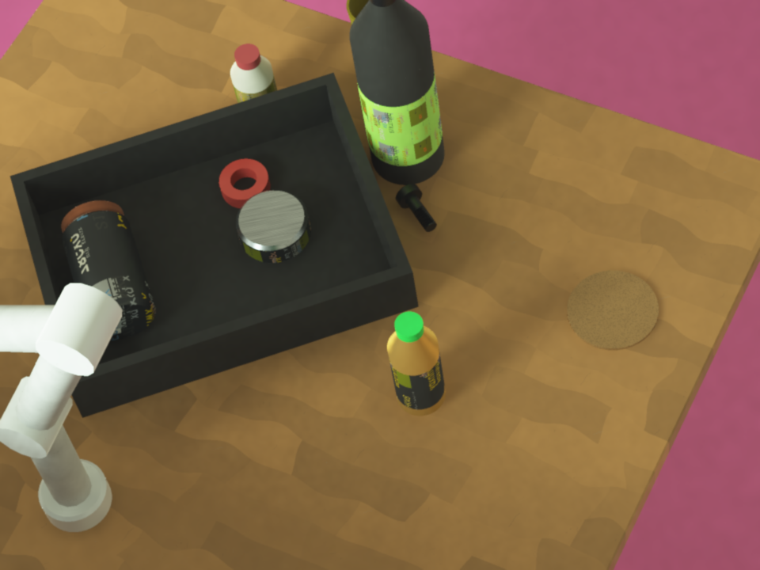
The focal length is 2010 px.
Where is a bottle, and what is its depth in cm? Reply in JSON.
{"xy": [416, 366], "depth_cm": 213.0}
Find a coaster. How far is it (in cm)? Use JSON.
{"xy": [613, 309], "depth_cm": 226.4}
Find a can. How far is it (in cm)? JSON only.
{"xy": [273, 226], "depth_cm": 232.9}
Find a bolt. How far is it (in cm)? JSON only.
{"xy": [414, 203], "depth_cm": 234.4}
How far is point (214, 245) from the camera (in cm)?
236.6
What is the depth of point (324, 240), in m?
2.354
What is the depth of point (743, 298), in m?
3.251
